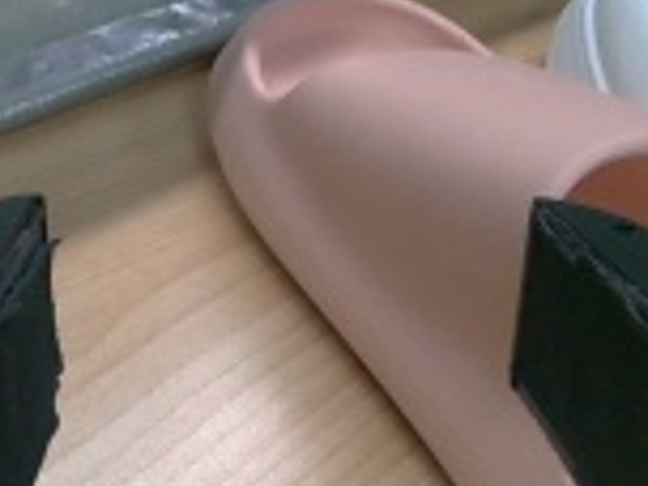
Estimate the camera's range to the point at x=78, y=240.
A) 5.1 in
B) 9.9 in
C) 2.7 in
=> B
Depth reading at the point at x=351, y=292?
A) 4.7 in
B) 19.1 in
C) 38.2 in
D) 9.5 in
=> D
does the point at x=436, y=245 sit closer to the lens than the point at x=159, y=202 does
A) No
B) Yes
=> B
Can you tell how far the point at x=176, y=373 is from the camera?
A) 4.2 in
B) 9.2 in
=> B
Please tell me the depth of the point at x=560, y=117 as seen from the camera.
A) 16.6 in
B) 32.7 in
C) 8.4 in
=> C
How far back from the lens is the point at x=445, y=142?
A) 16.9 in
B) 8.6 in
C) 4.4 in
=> B
